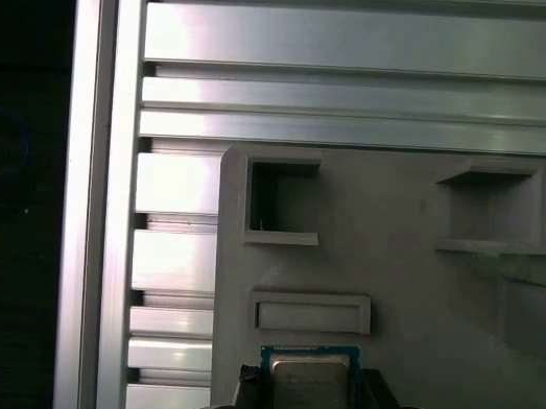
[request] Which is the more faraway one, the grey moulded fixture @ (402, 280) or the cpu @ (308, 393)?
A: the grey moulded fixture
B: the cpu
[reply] A: the grey moulded fixture
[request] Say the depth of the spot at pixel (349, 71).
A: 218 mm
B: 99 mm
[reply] A: 218 mm
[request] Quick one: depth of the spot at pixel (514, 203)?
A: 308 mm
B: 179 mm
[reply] B: 179 mm
